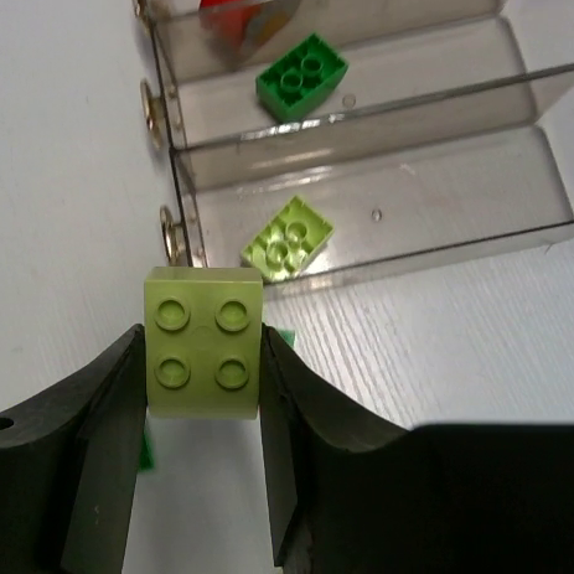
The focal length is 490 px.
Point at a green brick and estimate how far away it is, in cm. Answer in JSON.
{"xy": [295, 84], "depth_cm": 29.8}
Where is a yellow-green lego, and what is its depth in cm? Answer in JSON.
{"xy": [202, 310], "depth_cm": 12.9}
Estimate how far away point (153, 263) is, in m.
0.31
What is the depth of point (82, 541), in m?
0.08
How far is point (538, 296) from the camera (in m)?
0.28
